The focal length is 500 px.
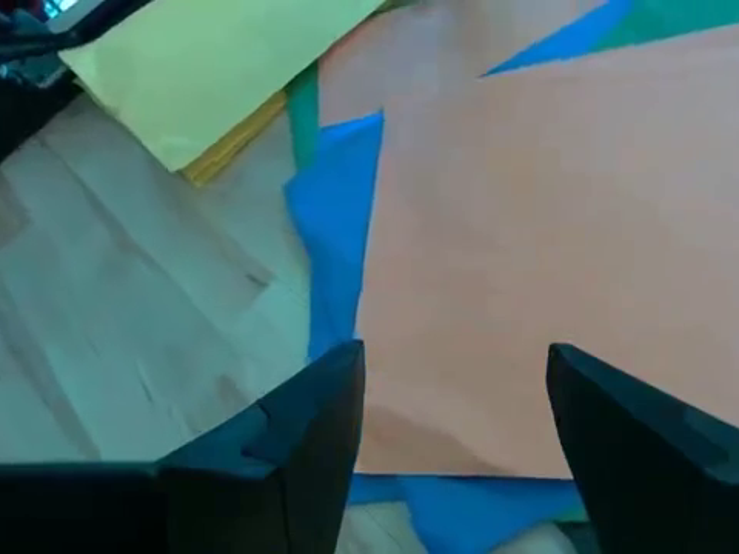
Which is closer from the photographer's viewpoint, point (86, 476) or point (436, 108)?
point (86, 476)

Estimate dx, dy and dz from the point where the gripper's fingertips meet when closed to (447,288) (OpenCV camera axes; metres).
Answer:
(0.018, -0.013, 0.129)

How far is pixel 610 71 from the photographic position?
266mm

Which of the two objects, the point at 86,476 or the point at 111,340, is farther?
the point at 111,340

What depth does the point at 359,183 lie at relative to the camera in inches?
11.60

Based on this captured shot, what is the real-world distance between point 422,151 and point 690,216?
14.5cm

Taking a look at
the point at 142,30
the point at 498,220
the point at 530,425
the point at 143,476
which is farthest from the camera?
the point at 142,30

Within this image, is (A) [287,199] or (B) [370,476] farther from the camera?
(A) [287,199]

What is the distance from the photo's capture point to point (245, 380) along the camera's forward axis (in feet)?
0.858

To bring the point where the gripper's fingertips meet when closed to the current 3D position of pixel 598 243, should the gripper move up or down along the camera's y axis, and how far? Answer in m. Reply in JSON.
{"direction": "up", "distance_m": 0.033}

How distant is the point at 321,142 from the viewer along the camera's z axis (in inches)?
12.86

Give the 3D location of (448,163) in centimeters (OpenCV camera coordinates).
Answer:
(4.5, -6.3, 27.6)

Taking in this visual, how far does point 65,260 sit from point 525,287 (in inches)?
12.50

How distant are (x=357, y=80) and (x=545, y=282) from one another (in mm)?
207

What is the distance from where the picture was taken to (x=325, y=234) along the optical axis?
0.284 m

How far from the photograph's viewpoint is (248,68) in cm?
38.3

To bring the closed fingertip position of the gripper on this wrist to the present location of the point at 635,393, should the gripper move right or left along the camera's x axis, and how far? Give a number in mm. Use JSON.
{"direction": "right", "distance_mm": 23}

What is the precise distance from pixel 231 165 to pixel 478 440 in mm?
251

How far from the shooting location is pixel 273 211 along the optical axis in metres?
0.315

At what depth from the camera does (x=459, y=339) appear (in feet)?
0.729

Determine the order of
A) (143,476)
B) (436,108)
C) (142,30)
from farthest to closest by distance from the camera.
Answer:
1. (142,30)
2. (436,108)
3. (143,476)

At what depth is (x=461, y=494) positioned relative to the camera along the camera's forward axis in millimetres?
193

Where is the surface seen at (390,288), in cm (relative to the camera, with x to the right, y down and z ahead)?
(1.1, 0.6, 24.9)

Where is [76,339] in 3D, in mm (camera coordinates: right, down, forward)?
(-180, 38, 322)

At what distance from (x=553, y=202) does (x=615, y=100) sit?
73mm

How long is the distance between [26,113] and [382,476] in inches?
18.18

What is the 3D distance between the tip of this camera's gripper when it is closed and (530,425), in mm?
105
